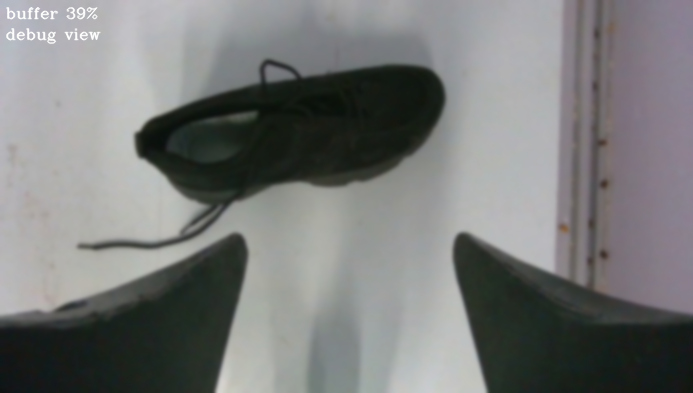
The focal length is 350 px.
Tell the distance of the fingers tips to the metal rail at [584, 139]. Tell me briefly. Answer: 35.2 centimetres, roughly.
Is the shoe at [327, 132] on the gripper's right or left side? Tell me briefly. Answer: Left.
